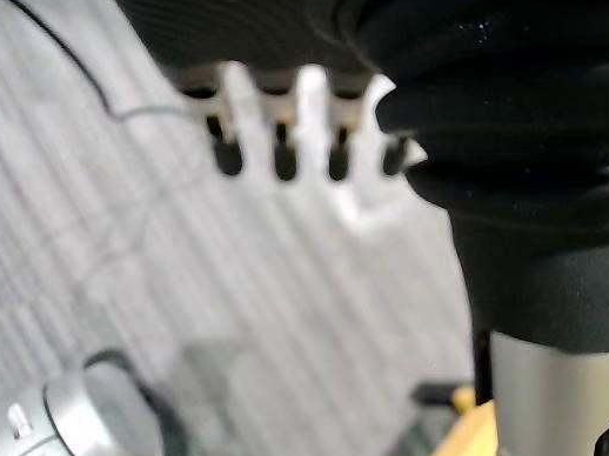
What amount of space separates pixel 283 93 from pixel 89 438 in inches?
8.53

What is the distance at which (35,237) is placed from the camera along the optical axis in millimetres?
475

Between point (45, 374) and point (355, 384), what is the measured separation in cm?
45.8

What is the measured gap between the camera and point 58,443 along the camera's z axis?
0.611 ft

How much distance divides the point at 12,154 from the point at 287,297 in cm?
45.4

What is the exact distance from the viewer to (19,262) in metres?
0.458

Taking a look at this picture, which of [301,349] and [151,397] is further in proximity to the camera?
[301,349]

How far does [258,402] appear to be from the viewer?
20.70 inches

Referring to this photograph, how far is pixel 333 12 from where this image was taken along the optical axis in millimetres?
66

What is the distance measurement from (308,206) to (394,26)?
2.080 ft

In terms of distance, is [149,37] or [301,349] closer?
[149,37]

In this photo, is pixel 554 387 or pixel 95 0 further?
pixel 95 0

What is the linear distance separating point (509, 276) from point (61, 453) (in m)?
0.239

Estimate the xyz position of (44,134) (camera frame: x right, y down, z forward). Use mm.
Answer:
(-379, -135, 517)

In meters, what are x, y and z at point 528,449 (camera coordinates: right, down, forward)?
(0.047, 0.046, 0.072)

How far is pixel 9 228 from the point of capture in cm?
46.6

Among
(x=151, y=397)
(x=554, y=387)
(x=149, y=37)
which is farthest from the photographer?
(x=151, y=397)

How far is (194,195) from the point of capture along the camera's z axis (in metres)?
0.602

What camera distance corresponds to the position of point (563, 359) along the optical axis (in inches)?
2.50

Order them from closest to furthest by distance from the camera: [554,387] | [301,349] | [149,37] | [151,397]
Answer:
[554,387] → [149,37] → [151,397] → [301,349]

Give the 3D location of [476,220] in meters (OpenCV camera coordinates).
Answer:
(0.031, -0.001, 0.064)

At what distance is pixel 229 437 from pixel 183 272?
0.254m

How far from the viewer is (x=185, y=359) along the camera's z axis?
0.506 meters
